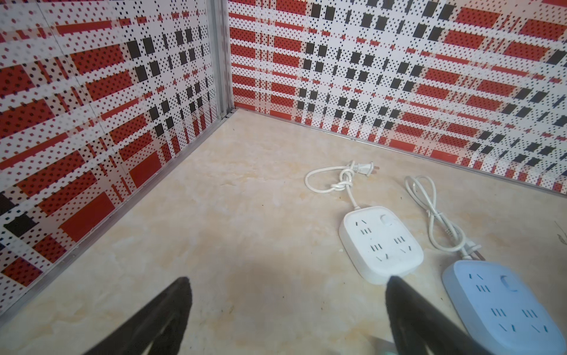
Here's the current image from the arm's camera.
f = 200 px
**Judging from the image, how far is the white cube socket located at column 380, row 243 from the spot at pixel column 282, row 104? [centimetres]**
About 44.0 centimetres apart.

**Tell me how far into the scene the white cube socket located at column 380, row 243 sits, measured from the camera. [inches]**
Depth: 11.2 inches.

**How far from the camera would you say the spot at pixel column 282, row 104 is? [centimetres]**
That's 58.7 centimetres.

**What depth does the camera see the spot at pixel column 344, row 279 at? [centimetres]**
27.4 centimetres, roughly.

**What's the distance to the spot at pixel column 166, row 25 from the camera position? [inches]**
The camera is 14.2 inches from the spot at pixel column 166, row 25.

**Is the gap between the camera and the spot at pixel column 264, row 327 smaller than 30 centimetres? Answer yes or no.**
Yes

